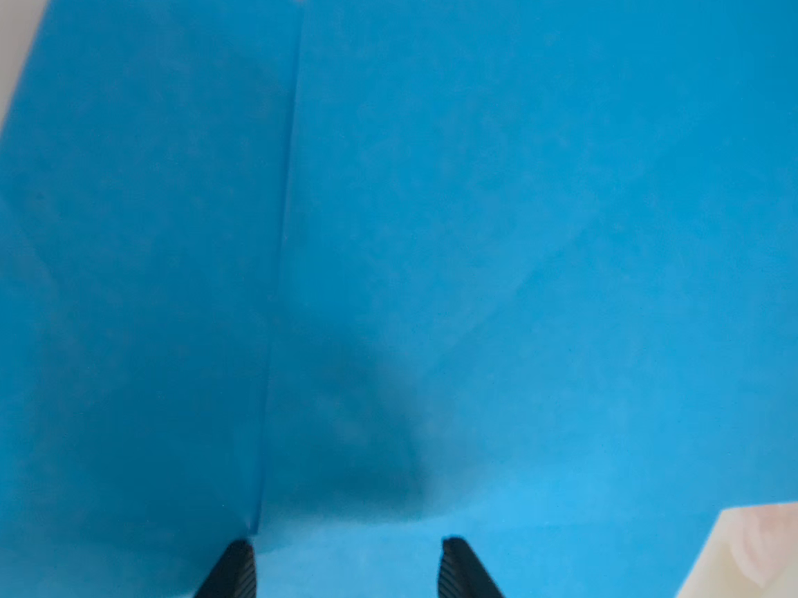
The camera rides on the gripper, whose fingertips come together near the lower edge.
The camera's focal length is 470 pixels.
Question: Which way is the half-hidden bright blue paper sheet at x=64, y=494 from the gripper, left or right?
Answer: Left.

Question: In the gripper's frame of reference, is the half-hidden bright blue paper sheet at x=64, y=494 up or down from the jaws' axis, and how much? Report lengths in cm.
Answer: Up: 2 cm.

